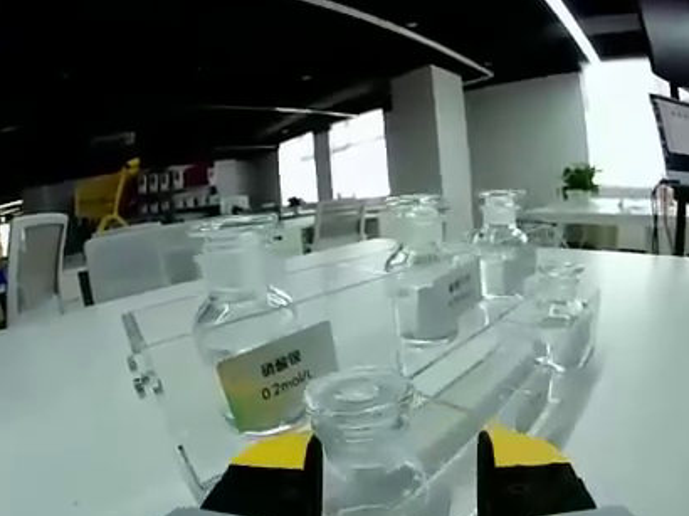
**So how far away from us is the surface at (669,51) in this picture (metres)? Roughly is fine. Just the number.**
0.46

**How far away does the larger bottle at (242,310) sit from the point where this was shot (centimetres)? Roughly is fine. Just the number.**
14

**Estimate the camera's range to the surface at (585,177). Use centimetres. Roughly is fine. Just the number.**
230

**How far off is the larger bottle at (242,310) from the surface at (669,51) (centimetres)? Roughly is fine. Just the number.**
101

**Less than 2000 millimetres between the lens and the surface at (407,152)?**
No

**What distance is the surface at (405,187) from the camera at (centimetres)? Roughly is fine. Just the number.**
452

